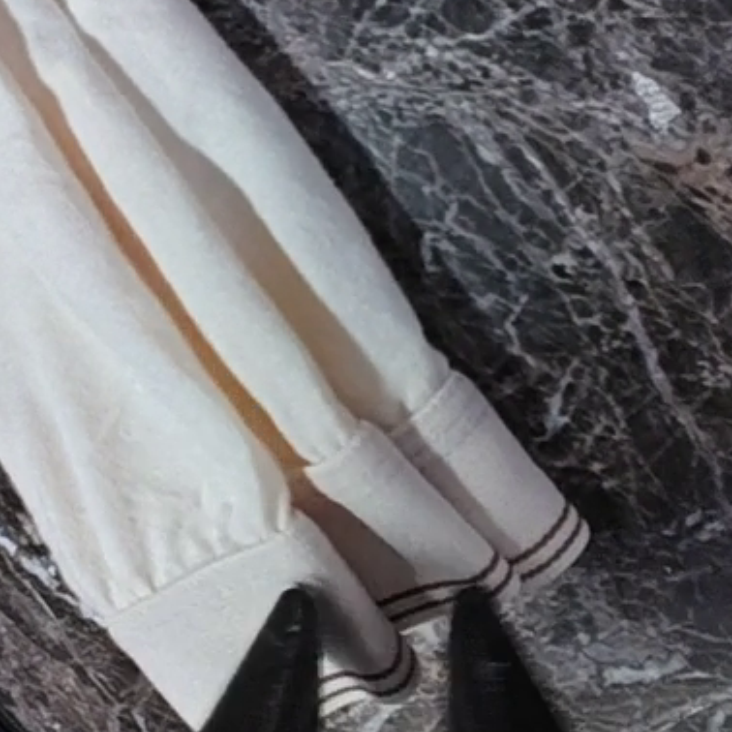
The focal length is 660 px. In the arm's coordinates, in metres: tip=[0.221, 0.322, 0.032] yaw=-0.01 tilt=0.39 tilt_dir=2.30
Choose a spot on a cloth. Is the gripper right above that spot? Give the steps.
Cloth: pixel (109, 274)
Spot straight below the gripper: (385, 643)
Error right in the picture ~ -0.043 m
Error up in the picture ~ 0.057 m
Picture right, in the arm's axes = (cos(yaw), sin(yaw)) = (cos(-0.01), sin(-0.01)) = (1.000, -0.010)
Picture up, in the arm's axes = (-sin(yaw), cos(yaw)) = (0.010, 1.000)
Move = error right * picture right + error up * picture up = -0.043 * (1.000, -0.010) + 0.057 * (0.010, 1.000) = (-0.042, 0.057) m
Target = tip + move = (0.221, 0.322) + (-0.042, 0.057) = (0.179, 0.379) m
Distance to move = sqrt((-0.042)**2 + 0.057**2) = 0.071 m
Lined up (within 0.02 m)? 0.071 >= 0.02, so no
